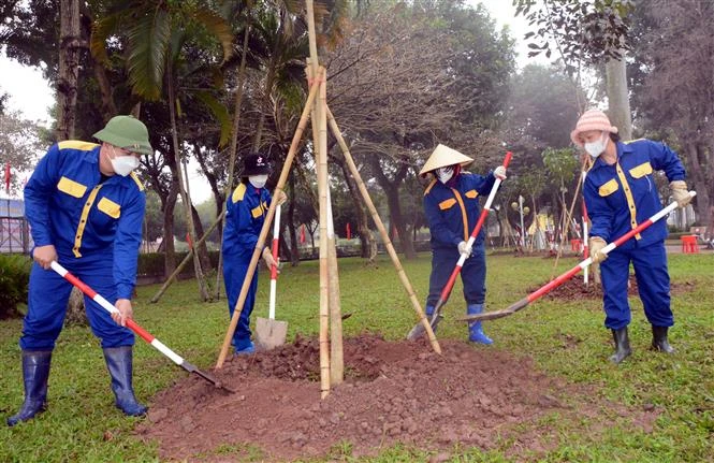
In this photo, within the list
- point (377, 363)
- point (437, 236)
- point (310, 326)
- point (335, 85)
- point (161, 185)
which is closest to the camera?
point (377, 363)

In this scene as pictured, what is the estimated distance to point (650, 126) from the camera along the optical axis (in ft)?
84.0

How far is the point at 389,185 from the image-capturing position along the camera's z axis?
2291 cm

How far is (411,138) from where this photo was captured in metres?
18.0

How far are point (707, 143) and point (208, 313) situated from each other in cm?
2119

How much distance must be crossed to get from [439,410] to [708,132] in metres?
22.5

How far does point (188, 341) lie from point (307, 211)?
27.8m

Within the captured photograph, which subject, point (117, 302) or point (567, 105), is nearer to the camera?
point (117, 302)

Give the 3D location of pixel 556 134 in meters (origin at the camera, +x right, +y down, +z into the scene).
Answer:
(10.05, -4.87, 29.00)

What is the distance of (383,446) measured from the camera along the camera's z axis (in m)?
2.93

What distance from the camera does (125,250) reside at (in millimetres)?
3682

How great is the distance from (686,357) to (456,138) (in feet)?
44.7

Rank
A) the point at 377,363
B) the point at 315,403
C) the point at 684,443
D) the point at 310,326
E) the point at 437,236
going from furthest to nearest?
the point at 310,326 > the point at 437,236 > the point at 377,363 > the point at 315,403 > the point at 684,443

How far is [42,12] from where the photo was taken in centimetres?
1205

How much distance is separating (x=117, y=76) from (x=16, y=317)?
5969 millimetres

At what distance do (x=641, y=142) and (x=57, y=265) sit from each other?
4.28 meters

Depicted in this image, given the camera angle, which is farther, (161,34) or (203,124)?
(203,124)

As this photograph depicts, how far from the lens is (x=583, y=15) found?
5648 mm

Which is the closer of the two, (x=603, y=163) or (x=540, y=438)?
(x=540, y=438)

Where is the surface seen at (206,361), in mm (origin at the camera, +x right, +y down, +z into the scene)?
(-1382, 1195, 5297)

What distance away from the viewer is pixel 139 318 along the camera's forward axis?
9086 millimetres

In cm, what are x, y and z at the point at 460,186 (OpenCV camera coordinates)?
(96, -42, 535)

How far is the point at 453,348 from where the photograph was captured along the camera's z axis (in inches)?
175
